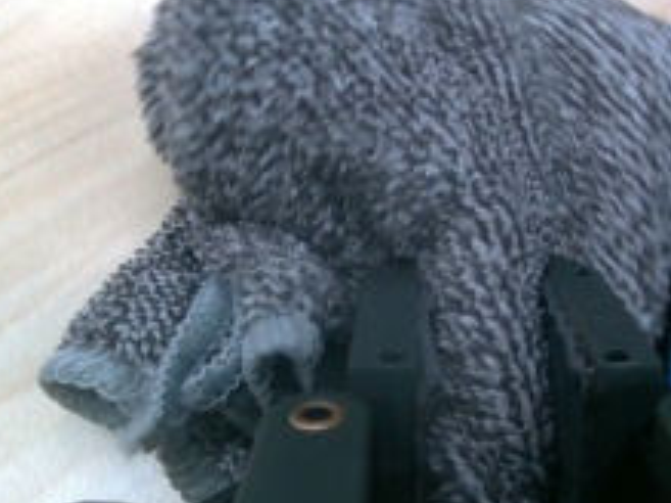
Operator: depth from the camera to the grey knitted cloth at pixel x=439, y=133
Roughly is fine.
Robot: Roughly 3 inches from the viewpoint.
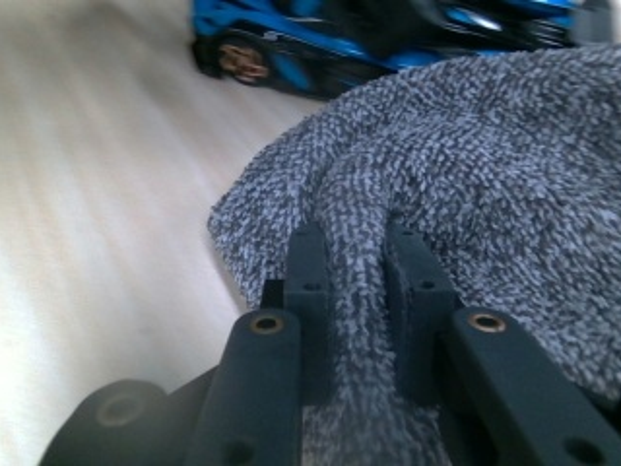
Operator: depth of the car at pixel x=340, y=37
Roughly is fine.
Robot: Roughly 6 inches from the viewpoint.
